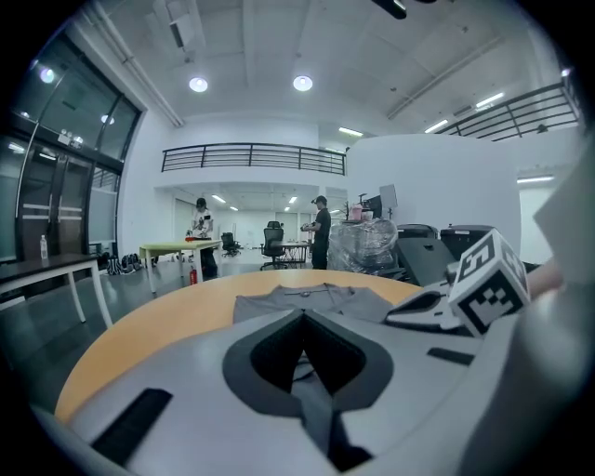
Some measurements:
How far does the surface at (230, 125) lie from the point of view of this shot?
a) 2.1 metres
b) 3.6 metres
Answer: b
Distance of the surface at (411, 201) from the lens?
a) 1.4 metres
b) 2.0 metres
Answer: b
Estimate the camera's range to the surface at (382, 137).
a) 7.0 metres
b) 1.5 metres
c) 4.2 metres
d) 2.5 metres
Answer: d
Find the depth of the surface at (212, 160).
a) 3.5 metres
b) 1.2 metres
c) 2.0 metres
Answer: a
